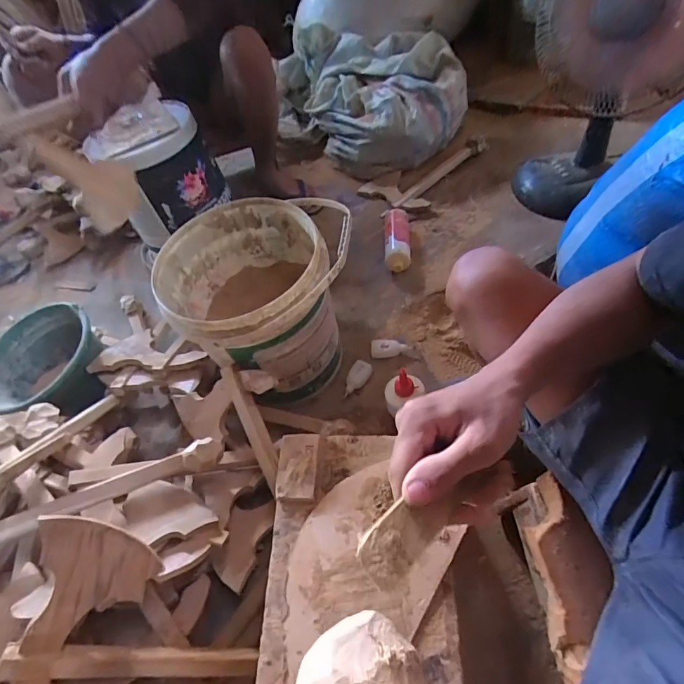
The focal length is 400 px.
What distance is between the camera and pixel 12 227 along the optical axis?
133.1cm

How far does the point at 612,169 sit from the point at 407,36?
0.81m

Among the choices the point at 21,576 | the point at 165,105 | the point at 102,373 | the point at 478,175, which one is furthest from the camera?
the point at 478,175

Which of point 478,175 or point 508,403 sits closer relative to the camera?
point 508,403

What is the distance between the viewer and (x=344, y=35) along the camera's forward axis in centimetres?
122.1

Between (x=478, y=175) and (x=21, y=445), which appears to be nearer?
(x=21, y=445)

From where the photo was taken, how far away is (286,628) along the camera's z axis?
482 millimetres

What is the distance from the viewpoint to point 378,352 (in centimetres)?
89.9

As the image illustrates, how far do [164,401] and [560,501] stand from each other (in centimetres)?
77.2

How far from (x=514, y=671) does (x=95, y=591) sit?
573 mm

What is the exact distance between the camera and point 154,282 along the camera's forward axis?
680 mm

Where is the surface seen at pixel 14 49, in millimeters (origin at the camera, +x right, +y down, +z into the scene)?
(-676, -604, 834)

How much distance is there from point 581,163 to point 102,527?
1.27 m

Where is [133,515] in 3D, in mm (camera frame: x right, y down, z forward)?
(-312, 260, 606)

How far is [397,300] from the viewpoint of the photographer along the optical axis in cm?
97.1

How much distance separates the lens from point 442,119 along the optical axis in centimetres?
119.8

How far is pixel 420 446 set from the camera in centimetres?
28.6

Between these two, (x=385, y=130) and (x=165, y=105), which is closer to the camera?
(x=165, y=105)

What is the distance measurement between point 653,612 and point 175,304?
75.1cm

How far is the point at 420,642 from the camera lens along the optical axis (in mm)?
464

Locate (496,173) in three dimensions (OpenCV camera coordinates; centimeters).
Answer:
(49.5, -54.3, 129.9)

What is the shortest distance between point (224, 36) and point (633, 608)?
99.7cm

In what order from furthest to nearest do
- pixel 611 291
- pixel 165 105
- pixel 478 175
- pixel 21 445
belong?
pixel 478 175
pixel 165 105
pixel 21 445
pixel 611 291
